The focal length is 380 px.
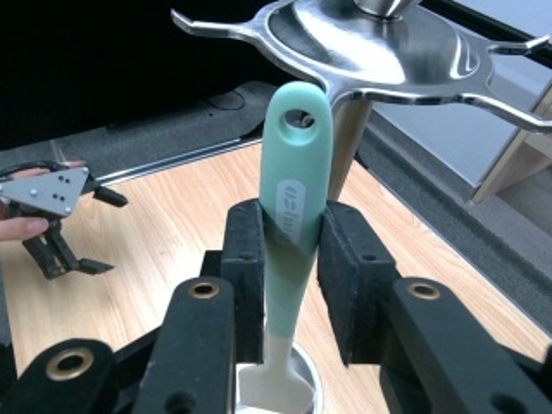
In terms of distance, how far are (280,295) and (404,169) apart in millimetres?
1695

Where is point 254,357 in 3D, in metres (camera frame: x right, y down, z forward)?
(-0.005, 0.033, 0.081)

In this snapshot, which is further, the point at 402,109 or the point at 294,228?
the point at 402,109

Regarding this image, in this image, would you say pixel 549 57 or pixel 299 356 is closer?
pixel 299 356

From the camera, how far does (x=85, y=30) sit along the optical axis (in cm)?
130.5

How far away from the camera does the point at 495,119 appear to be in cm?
141.0

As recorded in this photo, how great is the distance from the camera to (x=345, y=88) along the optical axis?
0.292 feet

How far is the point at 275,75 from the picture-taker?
1.95m

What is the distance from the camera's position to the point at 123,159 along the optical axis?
4.999 ft

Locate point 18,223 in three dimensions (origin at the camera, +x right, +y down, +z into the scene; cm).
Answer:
(-26.2, 1.7, 36.6)

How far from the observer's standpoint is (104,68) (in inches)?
56.47

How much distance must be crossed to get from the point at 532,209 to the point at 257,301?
1.88 meters

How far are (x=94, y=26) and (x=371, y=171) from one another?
1.24 metres

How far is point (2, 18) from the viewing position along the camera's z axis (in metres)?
1.15

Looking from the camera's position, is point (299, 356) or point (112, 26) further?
point (112, 26)

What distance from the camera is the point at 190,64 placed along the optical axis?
65.16 inches

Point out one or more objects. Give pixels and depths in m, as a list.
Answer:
- mint-green handle (294,207): 0.098 m

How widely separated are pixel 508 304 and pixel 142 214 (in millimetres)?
547
